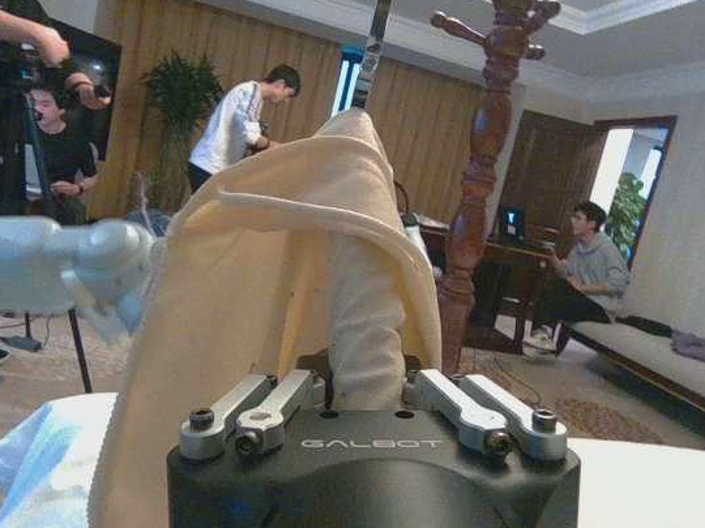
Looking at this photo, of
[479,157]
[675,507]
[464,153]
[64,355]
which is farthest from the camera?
[464,153]

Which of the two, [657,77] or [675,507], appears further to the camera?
[657,77]

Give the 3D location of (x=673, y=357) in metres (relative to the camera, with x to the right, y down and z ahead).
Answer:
(2.012, 0.591, 3.293)

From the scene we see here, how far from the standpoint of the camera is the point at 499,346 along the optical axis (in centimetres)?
393.3

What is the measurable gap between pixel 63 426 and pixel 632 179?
5.091m

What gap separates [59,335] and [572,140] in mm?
4698

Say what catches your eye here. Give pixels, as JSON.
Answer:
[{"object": "clothes", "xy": [297, 271]}, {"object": "hanger bar", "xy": [380, 11]}]

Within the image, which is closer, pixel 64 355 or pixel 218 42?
pixel 64 355

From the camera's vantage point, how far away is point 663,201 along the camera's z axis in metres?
4.267

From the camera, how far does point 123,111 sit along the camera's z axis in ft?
14.909

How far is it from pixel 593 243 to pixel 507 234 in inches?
24.42

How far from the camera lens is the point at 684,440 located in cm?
298.9

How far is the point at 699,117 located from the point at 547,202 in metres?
1.414

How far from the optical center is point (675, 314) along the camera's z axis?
13.122ft

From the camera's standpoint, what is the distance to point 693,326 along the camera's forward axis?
151.54 inches

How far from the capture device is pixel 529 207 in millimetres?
5077

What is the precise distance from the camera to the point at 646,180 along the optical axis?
4556mm

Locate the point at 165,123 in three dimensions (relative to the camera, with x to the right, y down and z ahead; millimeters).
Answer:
(-1750, -1319, 4648)
